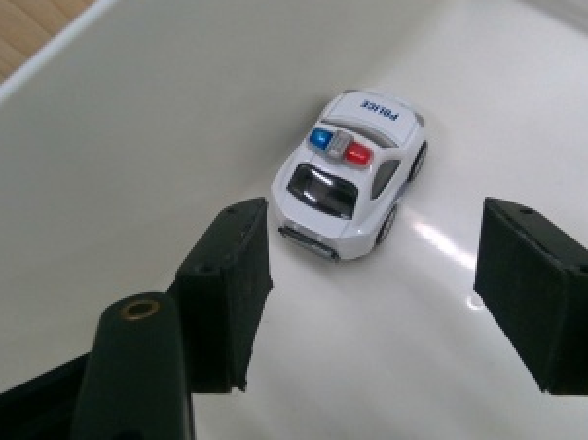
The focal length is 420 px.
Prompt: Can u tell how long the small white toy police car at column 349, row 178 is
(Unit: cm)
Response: Measured along its longest side, the small white toy police car at column 349, row 178 is about 6.4 cm.

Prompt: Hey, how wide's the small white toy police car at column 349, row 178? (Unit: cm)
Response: The small white toy police car at column 349, row 178 has a width of 3.7 cm.

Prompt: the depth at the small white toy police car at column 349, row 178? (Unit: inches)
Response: Looking through the camera, the small white toy police car at column 349, row 178 is about 5.1 in away.

